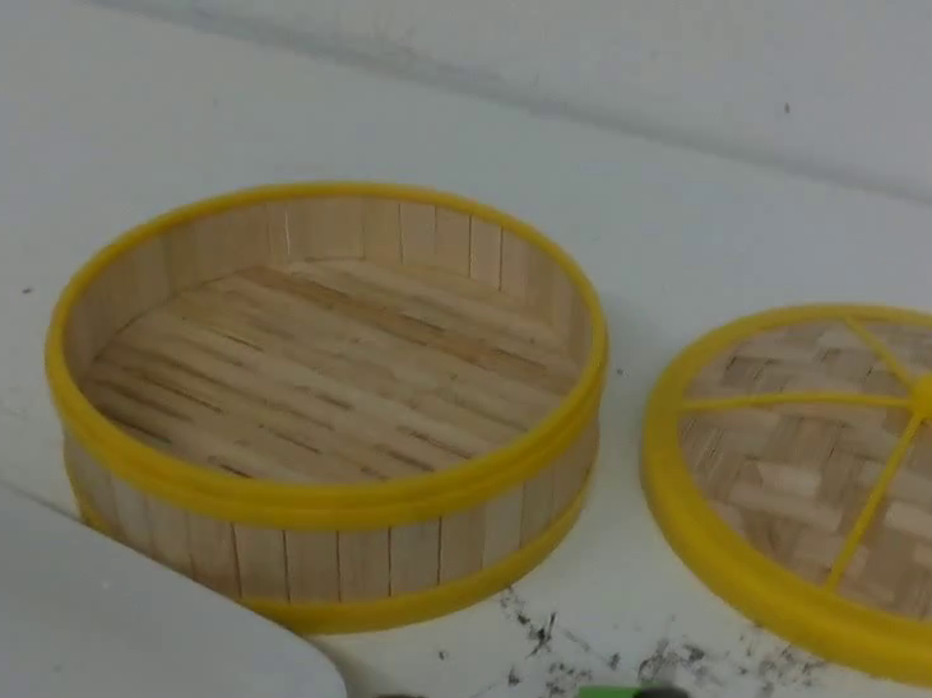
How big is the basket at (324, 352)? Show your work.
Actual size: about 19.6 cm
Edges: (58, 407), (597, 407)
Apparent size = 597 - 58 = 539 px
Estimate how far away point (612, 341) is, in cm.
57.2
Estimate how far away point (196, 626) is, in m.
0.403
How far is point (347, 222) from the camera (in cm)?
55.2
